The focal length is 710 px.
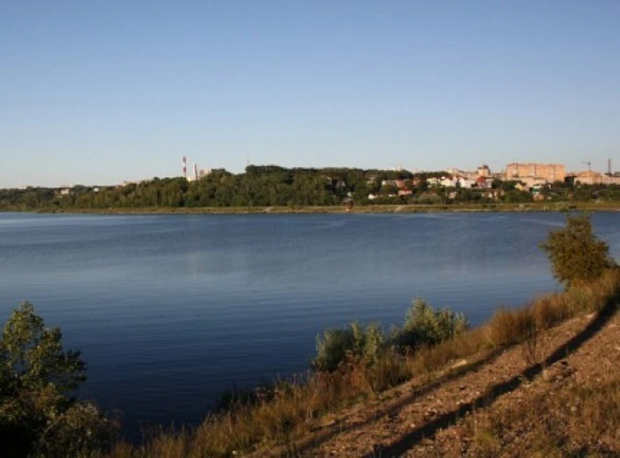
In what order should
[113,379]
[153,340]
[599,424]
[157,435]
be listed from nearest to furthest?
[599,424]
[157,435]
[113,379]
[153,340]

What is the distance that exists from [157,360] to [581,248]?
13.0 m

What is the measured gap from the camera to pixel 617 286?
18219 millimetres

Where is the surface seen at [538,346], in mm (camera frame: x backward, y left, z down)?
(-12133, -3935, 2026)

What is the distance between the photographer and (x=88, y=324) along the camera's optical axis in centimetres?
2380

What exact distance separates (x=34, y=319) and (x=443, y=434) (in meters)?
6.27

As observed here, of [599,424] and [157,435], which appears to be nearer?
[599,424]

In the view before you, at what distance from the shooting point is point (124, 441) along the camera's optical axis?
34.3ft

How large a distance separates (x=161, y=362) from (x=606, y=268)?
530 inches

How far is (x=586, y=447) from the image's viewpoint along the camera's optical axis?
691 centimetres

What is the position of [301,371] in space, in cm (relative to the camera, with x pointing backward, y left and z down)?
(-1636, 19, 330)

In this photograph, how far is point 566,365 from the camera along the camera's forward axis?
1045 centimetres

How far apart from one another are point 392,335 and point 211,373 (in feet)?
14.3

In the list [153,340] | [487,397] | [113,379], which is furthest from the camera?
[153,340]

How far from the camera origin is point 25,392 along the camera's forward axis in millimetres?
9961

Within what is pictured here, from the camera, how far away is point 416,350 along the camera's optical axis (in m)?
14.6

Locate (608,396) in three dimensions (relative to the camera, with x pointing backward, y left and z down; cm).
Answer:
(-838, -354, 199)

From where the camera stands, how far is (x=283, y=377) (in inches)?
617

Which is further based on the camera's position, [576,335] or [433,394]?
[576,335]

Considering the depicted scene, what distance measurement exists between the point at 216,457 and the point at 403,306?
60.8 feet

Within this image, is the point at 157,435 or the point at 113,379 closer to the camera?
the point at 157,435

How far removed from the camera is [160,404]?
14219mm

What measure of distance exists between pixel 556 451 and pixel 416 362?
574 cm
